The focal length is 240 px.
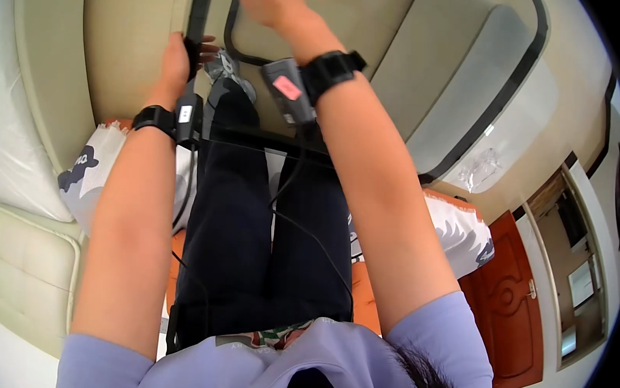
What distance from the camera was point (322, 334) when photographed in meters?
0.174

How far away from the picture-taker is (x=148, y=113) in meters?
0.222

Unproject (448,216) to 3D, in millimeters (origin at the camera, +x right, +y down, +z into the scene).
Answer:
(801, 124, 1192)

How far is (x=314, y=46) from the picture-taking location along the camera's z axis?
20.1 cm

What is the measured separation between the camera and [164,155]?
0.731ft

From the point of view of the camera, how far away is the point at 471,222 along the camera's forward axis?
124.8 centimetres

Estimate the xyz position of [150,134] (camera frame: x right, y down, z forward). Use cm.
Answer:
(-17.1, -6.7, 21.1)

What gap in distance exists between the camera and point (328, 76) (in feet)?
0.682

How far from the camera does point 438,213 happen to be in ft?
3.886

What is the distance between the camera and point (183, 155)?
646 millimetres

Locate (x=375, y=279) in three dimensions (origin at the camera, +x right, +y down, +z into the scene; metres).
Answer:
(0.065, 0.082, 0.214)

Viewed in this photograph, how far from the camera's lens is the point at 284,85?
0.207 meters
